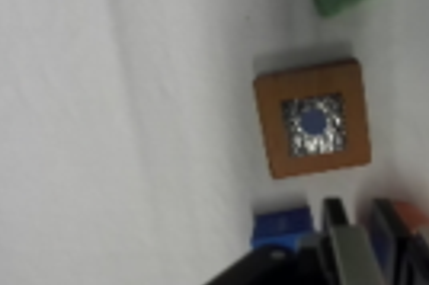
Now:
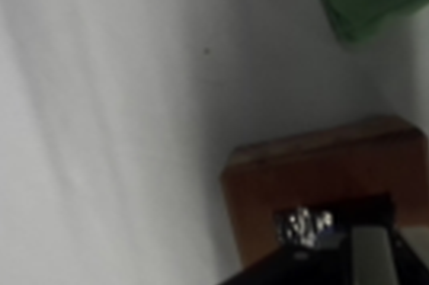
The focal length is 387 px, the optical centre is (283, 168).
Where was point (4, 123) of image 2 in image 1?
[132, 54]
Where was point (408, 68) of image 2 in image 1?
[357, 31]
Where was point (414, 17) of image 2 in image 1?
[361, 2]
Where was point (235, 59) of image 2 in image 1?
[262, 22]
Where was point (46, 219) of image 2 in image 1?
[149, 112]
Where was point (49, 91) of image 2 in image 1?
[158, 37]
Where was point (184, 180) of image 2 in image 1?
[229, 92]
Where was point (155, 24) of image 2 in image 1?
[219, 1]
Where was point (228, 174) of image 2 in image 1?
[258, 80]
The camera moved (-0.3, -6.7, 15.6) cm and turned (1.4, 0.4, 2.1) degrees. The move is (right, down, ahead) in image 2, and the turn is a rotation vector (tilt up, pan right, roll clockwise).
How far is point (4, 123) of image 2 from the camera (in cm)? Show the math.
Match in image 1: (132, 54)
Lens distortion: small
With the camera's turn undone = (132, 54) rotated by (-1.4, -0.4, -2.1) degrees = (126, 70)
Disparity in x = 126 - 4 = 122 px
Pixels from centre = 126 - 283 = -157 px
Depth = (focal length × move right - pixels from centre × move ahead) / disparity = (387 × (-0.3) - (-157) × 15.6) / 122 = (-116.1 - (-2449.2)) / 122 = 2333.1 / 122 = 19.1 cm
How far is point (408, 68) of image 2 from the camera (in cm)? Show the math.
Match in image 1: (357, 31)
Lens distortion: small
With the camera's turn undone = (357, 31) rotated by (-1.4, -0.4, -2.1) degrees = (349, 39)
Disparity in x = 349 - 408 = -59 px
Pixels from centre = 349 - 283 = 66 px
Depth = (focal length × move right - pixels from centre × move ahead) / disparity = (387 × (-0.3) - 66 × 15.6) / (-59) = (-116.1 - 1029.6) / (-59) = -1145.7 / (-59) = 19.4 cm
